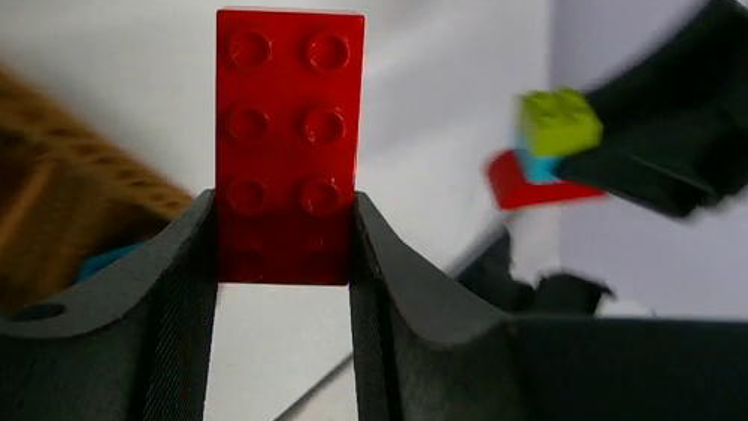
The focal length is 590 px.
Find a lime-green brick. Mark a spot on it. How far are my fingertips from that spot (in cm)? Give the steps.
Where the fingertips would meet: at (285, 198), depth: about 14.9 cm
Lime-green brick: at (560, 126), depth: about 29.7 cm
Forward = object depth - fingertip depth = 29.7 - 14.9 = 14.8 cm
Right of the fingertips: about 13.5 cm
Down from the fingertips: about -1.9 cm
Distance = sqrt(forward^2 + right^2 + down^2) = sqrt(14.8^2 + 13.5^2 + (-1.9)^2) = 20.1 cm
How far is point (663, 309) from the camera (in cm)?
83.0
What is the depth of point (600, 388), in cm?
3.1
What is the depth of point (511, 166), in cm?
33.4
